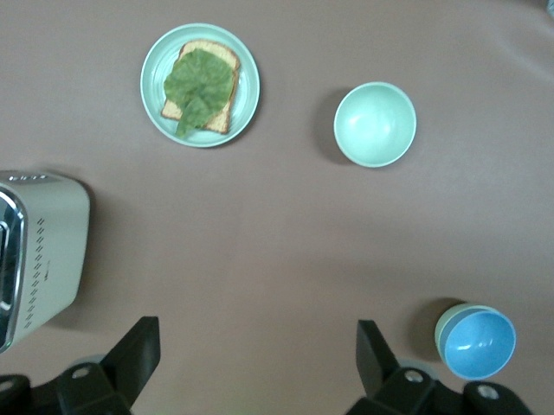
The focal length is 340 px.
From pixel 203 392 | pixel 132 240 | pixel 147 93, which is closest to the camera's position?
pixel 147 93

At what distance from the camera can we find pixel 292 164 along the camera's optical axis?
60.7cm

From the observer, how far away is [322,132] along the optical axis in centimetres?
60.0

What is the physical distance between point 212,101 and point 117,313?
1.437ft

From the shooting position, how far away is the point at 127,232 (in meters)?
0.619

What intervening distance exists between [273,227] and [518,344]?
21.60 inches

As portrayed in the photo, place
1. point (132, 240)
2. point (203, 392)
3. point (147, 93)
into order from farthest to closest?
1. point (203, 392)
2. point (132, 240)
3. point (147, 93)

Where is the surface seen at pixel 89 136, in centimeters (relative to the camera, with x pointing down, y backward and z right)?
(-13.4, -59.3, -33.8)

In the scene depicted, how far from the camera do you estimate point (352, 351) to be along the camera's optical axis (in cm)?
66.1

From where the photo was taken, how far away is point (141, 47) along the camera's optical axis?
1.880 ft

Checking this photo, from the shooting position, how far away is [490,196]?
622 mm

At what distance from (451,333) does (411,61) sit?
48.1cm

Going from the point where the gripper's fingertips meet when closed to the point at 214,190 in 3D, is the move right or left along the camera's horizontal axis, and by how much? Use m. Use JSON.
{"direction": "left", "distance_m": 0.109}

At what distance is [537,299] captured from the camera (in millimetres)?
656

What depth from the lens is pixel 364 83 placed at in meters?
0.589

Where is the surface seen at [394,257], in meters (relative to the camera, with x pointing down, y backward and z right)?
(0.087, -0.635, 0.217)

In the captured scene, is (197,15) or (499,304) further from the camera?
(499,304)

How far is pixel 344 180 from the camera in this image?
2.011 ft

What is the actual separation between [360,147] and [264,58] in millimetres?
228

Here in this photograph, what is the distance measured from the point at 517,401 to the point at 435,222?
582mm

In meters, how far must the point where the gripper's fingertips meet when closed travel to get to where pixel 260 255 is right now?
0.466

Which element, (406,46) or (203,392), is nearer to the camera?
(406,46)

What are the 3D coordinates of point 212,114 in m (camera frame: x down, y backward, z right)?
(-0.162, -0.560, -0.112)

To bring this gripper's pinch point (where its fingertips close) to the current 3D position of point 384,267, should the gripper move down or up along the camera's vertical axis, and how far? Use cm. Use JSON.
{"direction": "down", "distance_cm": 4.5}

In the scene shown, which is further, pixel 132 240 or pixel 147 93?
pixel 132 240

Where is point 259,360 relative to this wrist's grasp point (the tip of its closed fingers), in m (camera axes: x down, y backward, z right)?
(0.234, -0.495, -0.030)

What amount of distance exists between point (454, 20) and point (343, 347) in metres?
0.631
